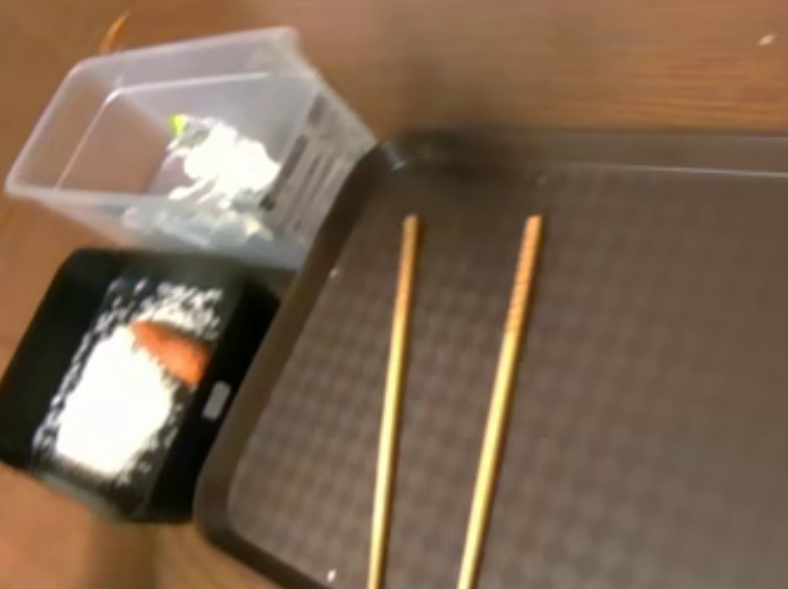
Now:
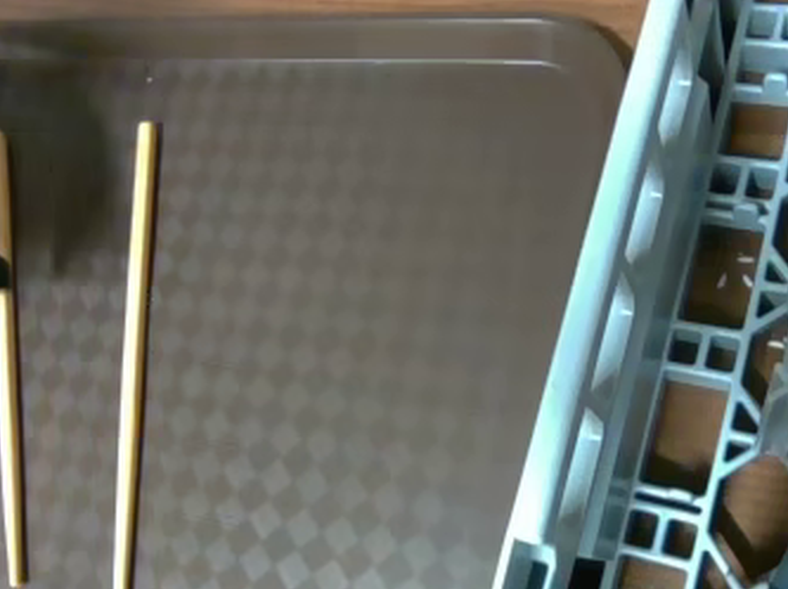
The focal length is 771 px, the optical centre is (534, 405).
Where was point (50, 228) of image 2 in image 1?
[443, 299]
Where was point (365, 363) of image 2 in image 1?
[712, 458]
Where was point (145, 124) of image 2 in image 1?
[533, 217]
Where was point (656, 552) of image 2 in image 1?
out of view
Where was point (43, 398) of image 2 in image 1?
[416, 444]
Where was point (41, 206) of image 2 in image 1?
[438, 281]
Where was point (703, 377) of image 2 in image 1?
out of view
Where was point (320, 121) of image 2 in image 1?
[694, 226]
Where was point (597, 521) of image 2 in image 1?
out of view
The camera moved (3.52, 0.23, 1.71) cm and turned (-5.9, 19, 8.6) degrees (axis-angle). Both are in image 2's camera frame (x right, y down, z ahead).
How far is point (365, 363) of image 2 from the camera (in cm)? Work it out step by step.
Match in image 1: (712, 458)
Lens distortion: small
Corrected for the turn = (712, 458) rotated by (5.9, -19, -8.6) degrees = (453, 370)
Disparity in x = 453 - 365 = 88 px
Pixels from centre = 453 - 534 = -81 px
Depth = (focal length × move right - pixels from centre × move ahead) / disparity = (771 × 3.52 - (-81) × 1.71) / 88 = (2713.92 - (-138.51)) / 88 = 2852.43 / 88 = 32.4 cm
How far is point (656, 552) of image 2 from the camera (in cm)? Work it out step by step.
Match in image 1: out of view, so can't triangulate
Depth ≈ 26.5 cm
